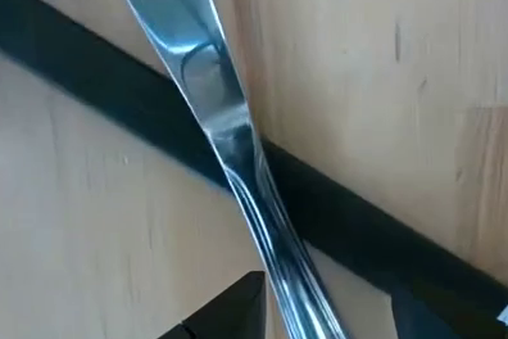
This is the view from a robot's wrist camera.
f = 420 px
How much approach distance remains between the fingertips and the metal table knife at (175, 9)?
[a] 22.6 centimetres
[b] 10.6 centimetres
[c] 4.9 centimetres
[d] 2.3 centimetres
[d]
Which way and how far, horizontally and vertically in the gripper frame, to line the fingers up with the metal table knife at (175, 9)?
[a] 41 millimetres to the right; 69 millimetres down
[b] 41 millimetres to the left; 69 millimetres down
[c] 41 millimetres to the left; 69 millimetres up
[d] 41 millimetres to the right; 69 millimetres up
[c]
